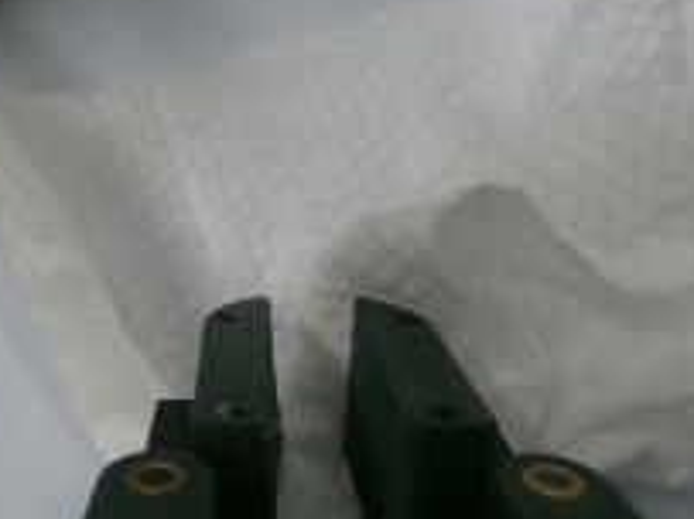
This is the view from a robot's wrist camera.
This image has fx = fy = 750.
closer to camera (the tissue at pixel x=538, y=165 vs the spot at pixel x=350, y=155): the tissue at pixel x=538, y=165
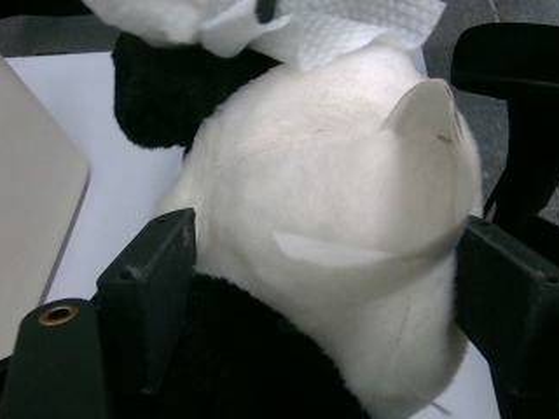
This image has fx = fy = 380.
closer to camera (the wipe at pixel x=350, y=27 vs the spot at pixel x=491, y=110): the wipe at pixel x=350, y=27
